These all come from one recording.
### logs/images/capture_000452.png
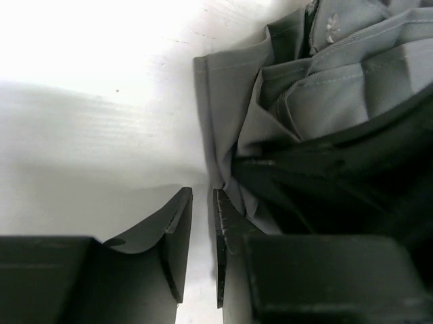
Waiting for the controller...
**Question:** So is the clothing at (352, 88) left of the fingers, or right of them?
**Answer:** right

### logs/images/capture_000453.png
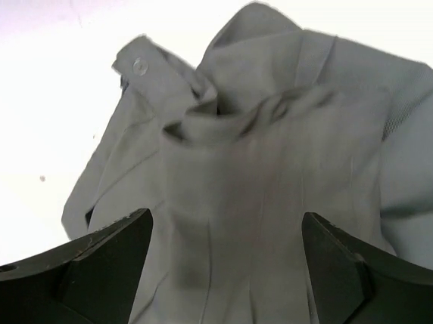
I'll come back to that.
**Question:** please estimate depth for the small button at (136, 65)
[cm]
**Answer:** 26.4 centimetres

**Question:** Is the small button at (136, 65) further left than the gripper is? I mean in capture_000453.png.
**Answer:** yes

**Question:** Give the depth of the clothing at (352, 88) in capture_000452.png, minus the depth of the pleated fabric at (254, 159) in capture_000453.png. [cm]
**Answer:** -3.8 centimetres

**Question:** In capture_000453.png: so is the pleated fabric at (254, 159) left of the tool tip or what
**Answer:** no

